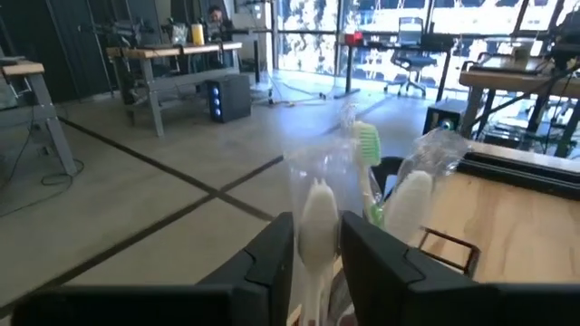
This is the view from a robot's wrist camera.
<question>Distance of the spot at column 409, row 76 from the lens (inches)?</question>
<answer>~159.5 inches</answer>
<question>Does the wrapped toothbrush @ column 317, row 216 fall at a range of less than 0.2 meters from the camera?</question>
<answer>yes</answer>
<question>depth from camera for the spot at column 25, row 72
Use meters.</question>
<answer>~1.877 meters</answer>
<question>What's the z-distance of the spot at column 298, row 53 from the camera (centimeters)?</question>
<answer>~488.5 centimeters</answer>
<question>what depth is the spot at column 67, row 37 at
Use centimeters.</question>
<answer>~369.5 centimeters</answer>
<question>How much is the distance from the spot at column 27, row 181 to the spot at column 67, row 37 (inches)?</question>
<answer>~97.1 inches</answer>
